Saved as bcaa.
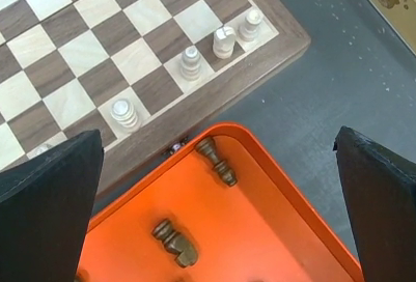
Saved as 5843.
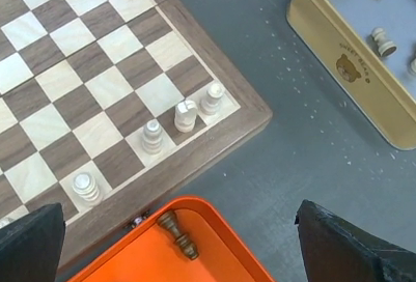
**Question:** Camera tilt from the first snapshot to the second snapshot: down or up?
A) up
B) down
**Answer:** A)

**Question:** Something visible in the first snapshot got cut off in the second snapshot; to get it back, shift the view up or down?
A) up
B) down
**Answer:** B)

